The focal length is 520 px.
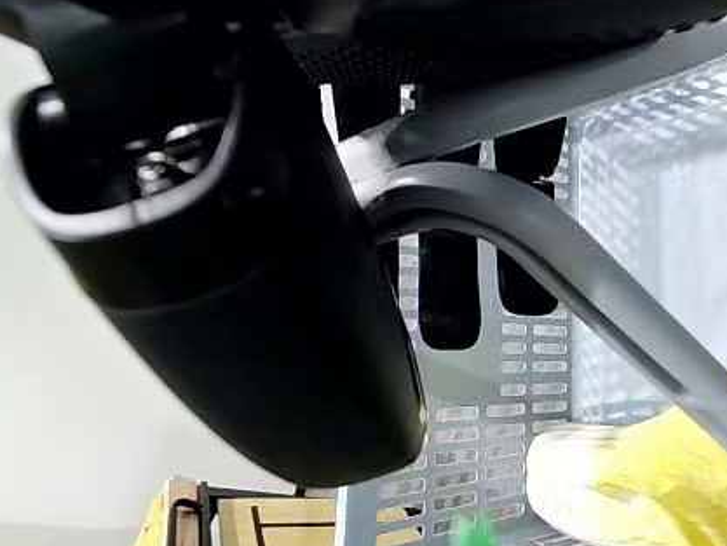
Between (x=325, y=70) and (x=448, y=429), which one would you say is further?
(x=448, y=429)

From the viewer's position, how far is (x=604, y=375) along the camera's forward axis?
14.21 inches

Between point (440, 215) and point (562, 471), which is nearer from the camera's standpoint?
point (440, 215)

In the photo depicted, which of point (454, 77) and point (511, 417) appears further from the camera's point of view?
point (511, 417)

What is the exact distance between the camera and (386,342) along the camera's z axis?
78 millimetres

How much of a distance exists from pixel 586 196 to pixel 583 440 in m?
0.175

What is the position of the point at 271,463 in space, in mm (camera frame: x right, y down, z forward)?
(-14, 28, 81)

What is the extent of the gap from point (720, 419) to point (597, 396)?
28.6 cm

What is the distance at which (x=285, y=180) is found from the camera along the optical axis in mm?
58

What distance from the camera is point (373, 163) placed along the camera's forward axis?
0.305 feet

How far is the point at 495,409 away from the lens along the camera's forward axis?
340mm

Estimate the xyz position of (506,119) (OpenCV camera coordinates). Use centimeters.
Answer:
(2.4, -2.6, 8.6)

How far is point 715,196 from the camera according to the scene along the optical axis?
32.5cm

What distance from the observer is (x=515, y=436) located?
0.342 metres

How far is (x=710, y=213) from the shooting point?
1.069ft

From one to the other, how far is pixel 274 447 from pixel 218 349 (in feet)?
0.065

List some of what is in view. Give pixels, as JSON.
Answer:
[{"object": "yellow vegetable", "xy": [701, 491]}]

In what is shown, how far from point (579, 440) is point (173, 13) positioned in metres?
0.334
